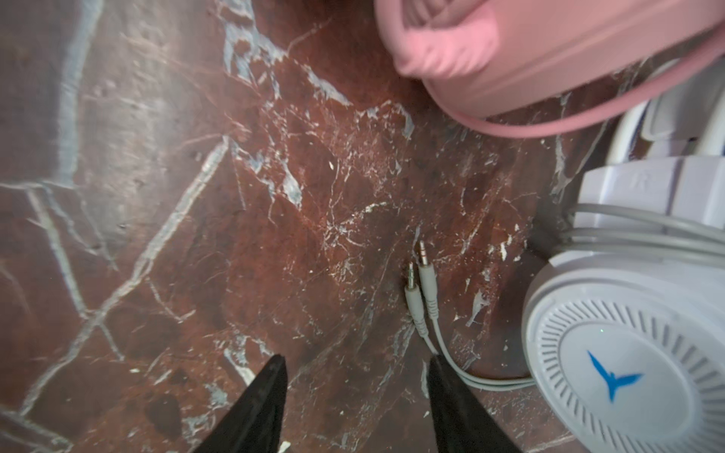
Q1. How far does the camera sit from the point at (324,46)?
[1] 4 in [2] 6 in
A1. 1

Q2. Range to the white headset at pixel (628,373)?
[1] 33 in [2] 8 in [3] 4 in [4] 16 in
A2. 3

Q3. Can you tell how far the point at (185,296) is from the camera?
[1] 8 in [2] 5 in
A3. 2

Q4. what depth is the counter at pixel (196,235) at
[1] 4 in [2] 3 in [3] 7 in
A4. 1

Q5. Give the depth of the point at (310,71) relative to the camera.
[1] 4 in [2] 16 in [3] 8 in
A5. 1

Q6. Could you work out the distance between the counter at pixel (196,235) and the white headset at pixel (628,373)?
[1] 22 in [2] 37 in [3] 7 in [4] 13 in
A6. 3

